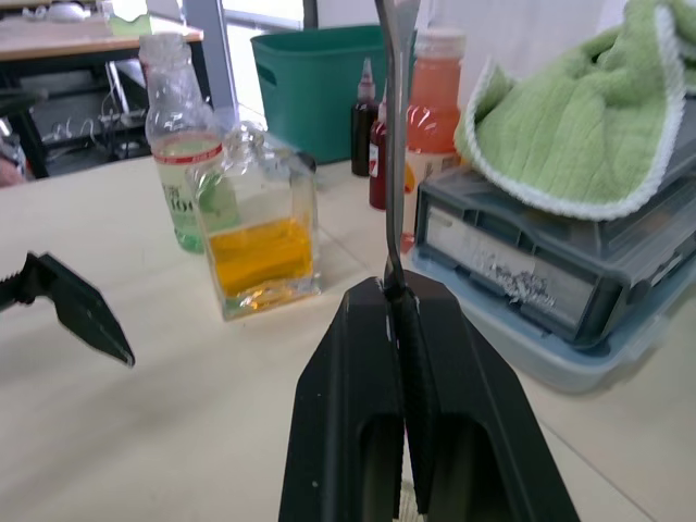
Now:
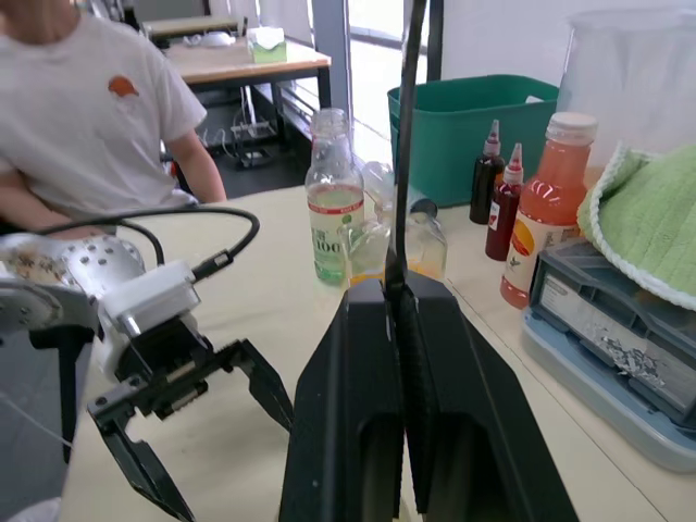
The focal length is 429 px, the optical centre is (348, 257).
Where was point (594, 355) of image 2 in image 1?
[484, 287]
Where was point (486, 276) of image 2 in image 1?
[372, 227]
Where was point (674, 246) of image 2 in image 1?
[551, 154]
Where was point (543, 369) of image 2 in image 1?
hidden
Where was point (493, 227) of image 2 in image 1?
[373, 174]
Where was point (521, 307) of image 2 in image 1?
[407, 250]
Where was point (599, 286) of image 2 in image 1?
[482, 208]
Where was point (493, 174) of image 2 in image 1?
[370, 121]
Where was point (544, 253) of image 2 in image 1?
[424, 184]
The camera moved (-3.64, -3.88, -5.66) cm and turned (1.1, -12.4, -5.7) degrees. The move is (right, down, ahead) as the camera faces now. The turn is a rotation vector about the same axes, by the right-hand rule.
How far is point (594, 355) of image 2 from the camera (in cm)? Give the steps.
In image 1: (484, 287)
Lens distortion: small
With the camera's turn undone = (484, 287) rotated by (-1.1, 12.4, 5.7) degrees = (591, 318)
Disparity in y = 318 − 355 = -37 px
Pixels from centre = 318 − 257 = 61 px
Depth = (focal length × move down − pixels from centre × move ahead) / disparity = (429 × (-3.88) − 61 × (-5.66)) / (-37) = (-1664.52 − (-345.26)) / (-37) = -1319.26 / (-37) = 35.7 cm
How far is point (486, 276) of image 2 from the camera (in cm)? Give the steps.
In image 1: (372, 227)
Lens distortion: small
With the camera's turn undone = (372, 227) rotated by (-1.1, 12.4, 5.7) degrees = (470, 242)
Disparity in y = 242 − 276 = -34 px
Pixels from centre = 242 − 257 = -15 px
Depth = (focal length × move down − pixels from centre × move ahead) / disparity = (429 × (-3.88) − (-15) × (-5.66)) / (-34) = (-1664.52 − 84.9) / (-34) = -1749.42 / (-34) = 51.5 cm
